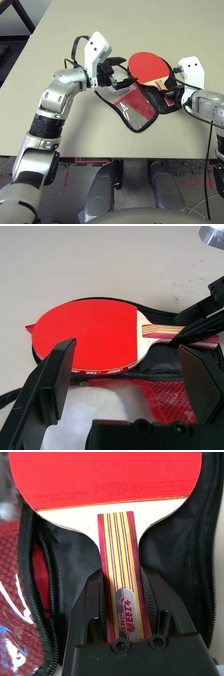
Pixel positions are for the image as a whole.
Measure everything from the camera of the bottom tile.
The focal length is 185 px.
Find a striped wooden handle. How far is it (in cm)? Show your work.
Position in the image: (118, 559)
Opposite edges: (106, 578), (140, 573)
Size in pixels = √((140 − 106)² + (578 − 573)²) = 34 px
Actual size ≈ 2.4 cm
Depth = focal length × actual size ÷ size in pixels = 185 × 2.4 ÷ 34 = 13.1 cm
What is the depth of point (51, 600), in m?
0.14
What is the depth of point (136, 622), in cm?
12.1
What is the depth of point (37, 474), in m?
0.13
